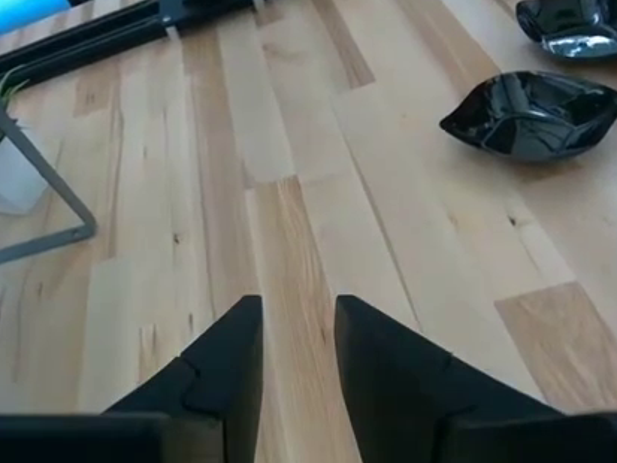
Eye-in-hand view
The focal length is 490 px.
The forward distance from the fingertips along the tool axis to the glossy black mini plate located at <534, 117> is 21.9 cm.
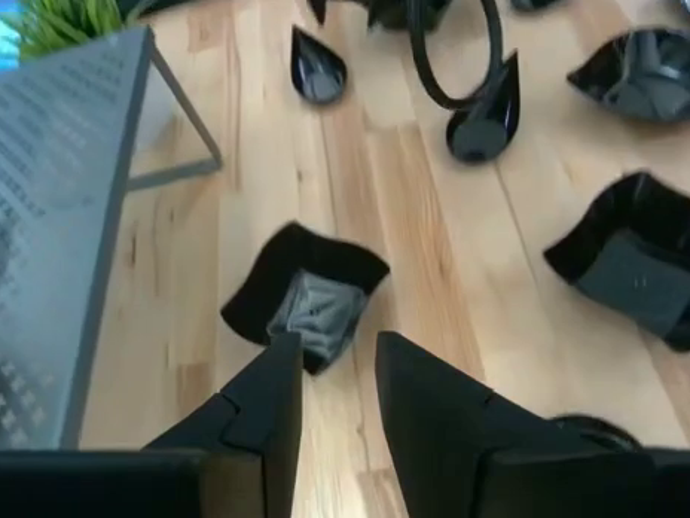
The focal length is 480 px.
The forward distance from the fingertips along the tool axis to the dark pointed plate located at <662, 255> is 17.0 cm.
